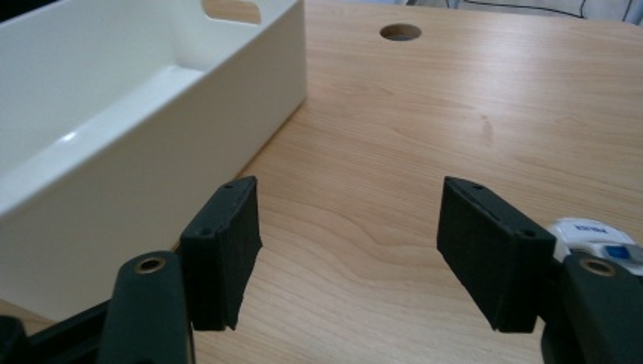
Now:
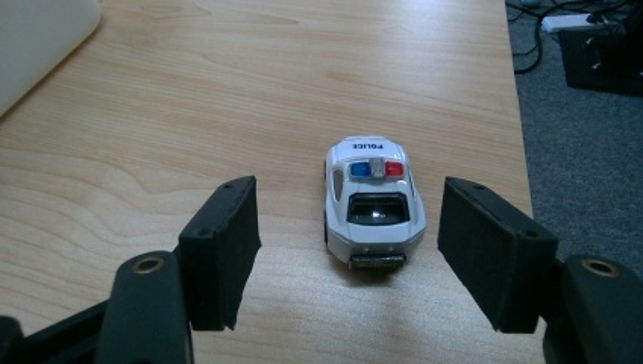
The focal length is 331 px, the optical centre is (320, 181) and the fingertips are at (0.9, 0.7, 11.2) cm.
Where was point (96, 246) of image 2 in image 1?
[344, 283]
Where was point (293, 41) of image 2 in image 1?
[474, 124]
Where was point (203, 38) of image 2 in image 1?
[392, 115]
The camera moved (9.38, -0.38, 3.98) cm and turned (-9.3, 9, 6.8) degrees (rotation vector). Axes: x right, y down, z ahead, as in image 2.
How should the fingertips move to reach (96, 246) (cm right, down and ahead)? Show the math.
Same point in image 1: (344, 283)
Lens distortion: small
Corrected for the turn = (344, 283) rotated by (9.3, -9, -6.8) degrees = (300, 226)
Parallax in x = 300 - 96 = 204 px
Pixels from centre = 300 - 320 = -20 px
Depth = (focal length * move right - pixels from centre * move ahead) / parallax = (331 * 9.38 - (-20) * 3.98) / 204 = (3104.78 - (-79.6)) / 204 = 3184.38 / 204 = 15.6 cm
Right of the camera = (x - centre x) * depth / focal length = (96 - 320) * 15.6 / 331 = -10.6 cm
Down from the camera = (y - centre y) * depth / focal length = (246 - 181) * 15.6 / 331 = 3.1 cm
From the fingertips = (right, down, depth) - fingertips = (-10.6, 3.1, 15.6) - (0.9, 0.7, 11.2) = (-11.5, 2.4, 4.4) cm
If I closed now, would that point be between the fingertips? no
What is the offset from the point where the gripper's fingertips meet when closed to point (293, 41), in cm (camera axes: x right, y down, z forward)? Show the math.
Same point in image 1: (474, 124)
Lens distortion: small
Corrected for the turn = (474, 124) rotated by (9.3, -9, -6.8) degrees = (409, 57)
Parallax in x = 409 - 293 = 116 px
Pixels from centre = 409 - 320 = 89 px
Depth = (focal length * move right - pixels from centre * move ahead) / parallax = (331 * 9.38 - 89 * 3.98) / 116 = (3104.78 - 354.22) / 116 = 2750.56 / 116 = 23.7 cm
Right of the camera = (x - centre x) * depth / focal length = (293 - 320) * 23.7 / 331 = -1.9 cm
Down from the camera = (y - centre y) * depth / focal length = (41 - 181) * 23.7 / 331 = -10.0 cm
From the fingertips = (right, down, depth) - fingertips = (-1.9, -10.0, 23.7) - (0.9, 0.7, 11.2) = (-2.8, -10.7, 12.5) cm
If I closed now, would that point be between the fingertips? no
